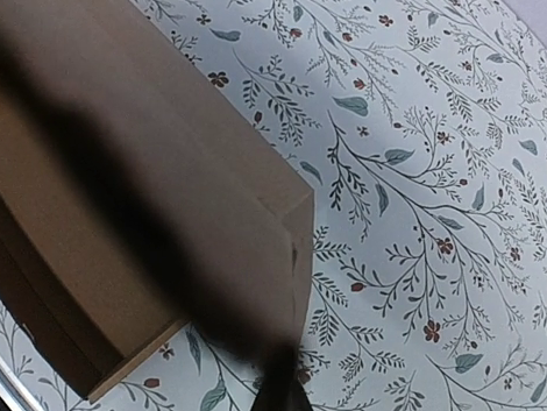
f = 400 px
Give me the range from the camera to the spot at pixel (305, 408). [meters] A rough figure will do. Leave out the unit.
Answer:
0.08
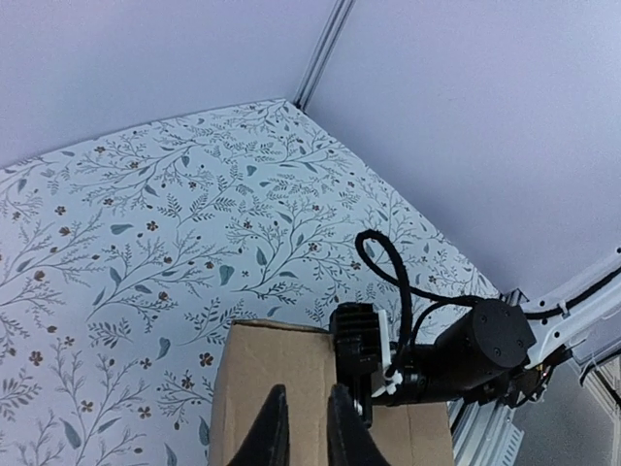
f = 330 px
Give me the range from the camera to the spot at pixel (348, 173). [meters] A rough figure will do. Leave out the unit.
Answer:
0.69
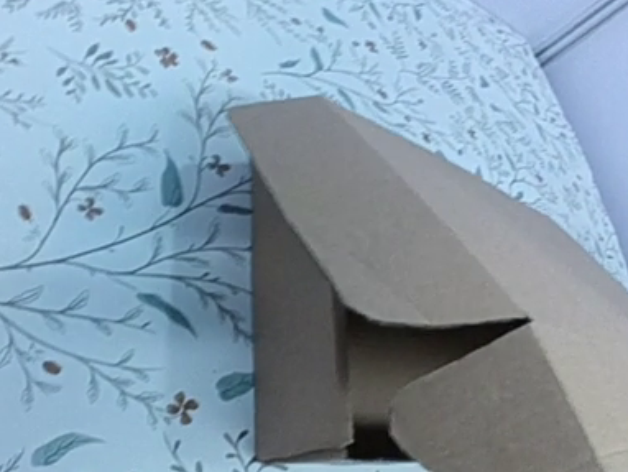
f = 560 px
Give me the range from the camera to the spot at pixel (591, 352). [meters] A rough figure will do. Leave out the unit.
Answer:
0.18
